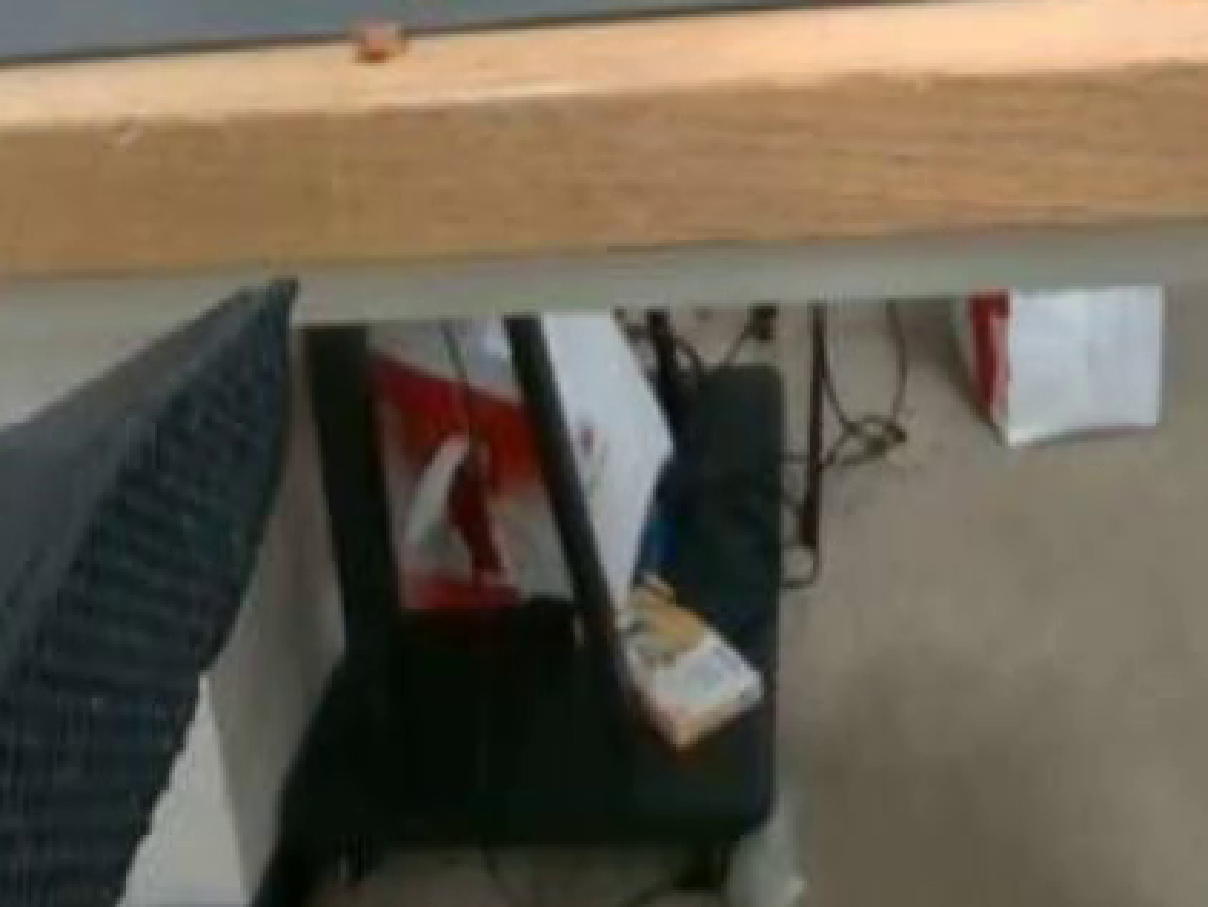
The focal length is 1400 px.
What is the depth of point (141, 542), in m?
0.095
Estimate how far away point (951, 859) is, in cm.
121.7
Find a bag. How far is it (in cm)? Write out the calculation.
Location: (1063, 359)
Edges: (970, 372), (1165, 365)
Size in the image = sqrt((1165 - 970)^2 + (372 - 365)^2) = 195 px
Physical size ≈ 24.7 cm
Distance = focal length * physical size / size in the image = 1400 * 24.7 / 195 = 177.3 cm
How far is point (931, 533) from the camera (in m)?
1.613
